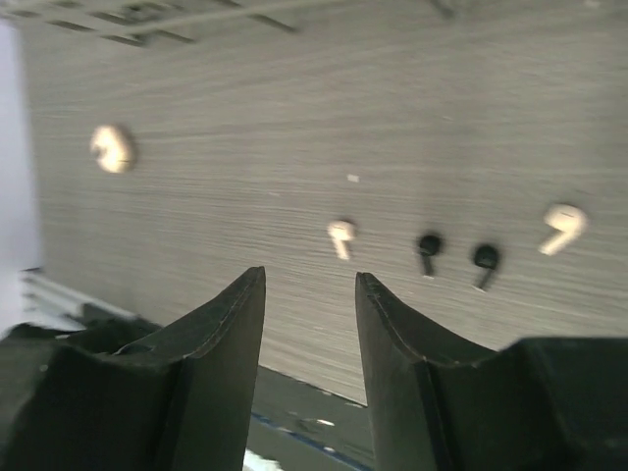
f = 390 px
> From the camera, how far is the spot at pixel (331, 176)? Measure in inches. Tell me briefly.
Somewhere near 12.2 inches.
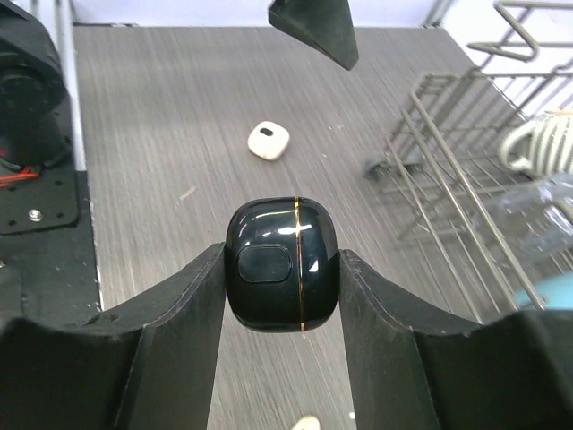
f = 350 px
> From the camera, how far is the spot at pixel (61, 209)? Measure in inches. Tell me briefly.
Somewhere near 13.6 inches.
